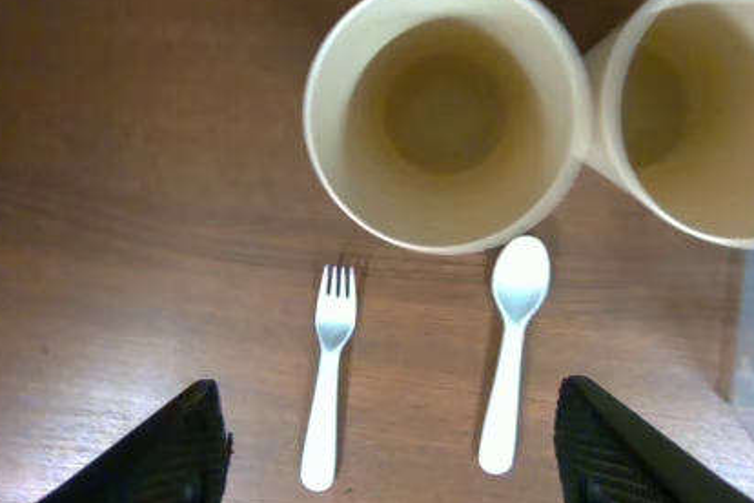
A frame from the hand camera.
Which way, and how far, should the hand shift sideways to be centered on the white fork seen at [336, 310], in centimetres?
Answer:
Just about 3.9cm left.
how far is the white spoon seen at [523, 263] off the gripper centerline, left or right, in centimetres?
Answer:
Should be 7.7cm right.
Along the gripper's pointing direction, how far is the fingertip plane from the white spoon seen at [523, 263], in centimetres?
Answer:
About 23.4cm, forward only.
how much further does the gripper need to advance to be level with the white fork seen at [336, 310]
Report lengths in centimetres.
Answer:
23.8cm from the fingertips.
